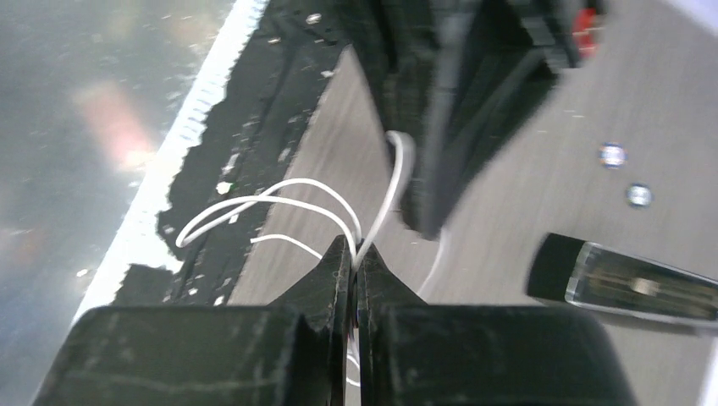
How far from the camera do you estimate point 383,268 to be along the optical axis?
107mm

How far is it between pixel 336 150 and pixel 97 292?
289 millimetres

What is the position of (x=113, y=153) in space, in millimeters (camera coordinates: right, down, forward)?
(-254, -52, 373)

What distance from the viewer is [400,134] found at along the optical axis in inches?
5.26

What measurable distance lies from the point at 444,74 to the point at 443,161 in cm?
3.2

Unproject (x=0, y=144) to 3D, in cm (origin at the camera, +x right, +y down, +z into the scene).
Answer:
(-34.7, -5.8, 35.0)

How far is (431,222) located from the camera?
0.144 m

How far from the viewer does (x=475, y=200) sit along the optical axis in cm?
47.3

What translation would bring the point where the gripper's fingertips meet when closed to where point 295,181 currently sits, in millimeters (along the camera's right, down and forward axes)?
(-72, -43, 269)

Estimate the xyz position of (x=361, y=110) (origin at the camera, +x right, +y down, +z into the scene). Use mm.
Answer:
(0, -113, 440)

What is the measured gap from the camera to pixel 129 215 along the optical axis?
1.228ft

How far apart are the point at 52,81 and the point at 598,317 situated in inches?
25.72

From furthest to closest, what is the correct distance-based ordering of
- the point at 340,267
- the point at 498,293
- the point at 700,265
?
the point at 700,265
the point at 498,293
the point at 340,267

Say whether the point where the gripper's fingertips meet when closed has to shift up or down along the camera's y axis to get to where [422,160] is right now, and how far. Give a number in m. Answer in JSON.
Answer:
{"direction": "up", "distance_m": 0.032}

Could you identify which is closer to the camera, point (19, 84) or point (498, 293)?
point (19, 84)

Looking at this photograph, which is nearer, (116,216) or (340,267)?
(340,267)

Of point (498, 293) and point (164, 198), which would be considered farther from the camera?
point (498, 293)

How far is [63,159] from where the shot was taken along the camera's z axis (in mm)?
362

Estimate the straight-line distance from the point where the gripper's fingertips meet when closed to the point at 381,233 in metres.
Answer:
0.293

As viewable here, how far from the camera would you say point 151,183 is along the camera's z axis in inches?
14.97

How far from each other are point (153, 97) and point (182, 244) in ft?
0.519

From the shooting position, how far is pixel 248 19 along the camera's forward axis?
1.340ft

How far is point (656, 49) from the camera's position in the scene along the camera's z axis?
21.89 inches

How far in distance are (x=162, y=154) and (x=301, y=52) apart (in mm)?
190

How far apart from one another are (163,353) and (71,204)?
0.429 meters

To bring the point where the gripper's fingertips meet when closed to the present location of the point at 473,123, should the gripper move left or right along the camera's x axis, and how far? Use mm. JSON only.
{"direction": "right", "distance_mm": 43}

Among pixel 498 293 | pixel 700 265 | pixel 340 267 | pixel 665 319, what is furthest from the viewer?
pixel 700 265
